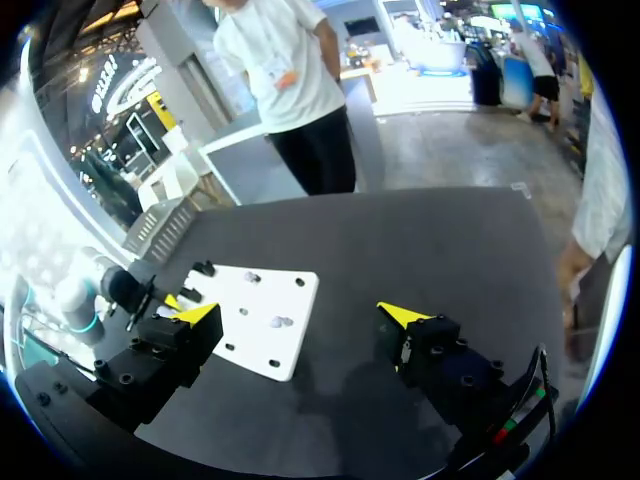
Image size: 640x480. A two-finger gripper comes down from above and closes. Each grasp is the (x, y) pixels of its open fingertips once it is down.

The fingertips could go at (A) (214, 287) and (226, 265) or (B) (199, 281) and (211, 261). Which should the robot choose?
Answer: B

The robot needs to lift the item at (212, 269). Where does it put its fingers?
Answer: [[199, 283], [210, 258]]

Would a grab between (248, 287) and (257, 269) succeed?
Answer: Yes

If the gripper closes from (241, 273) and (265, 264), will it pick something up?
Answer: No

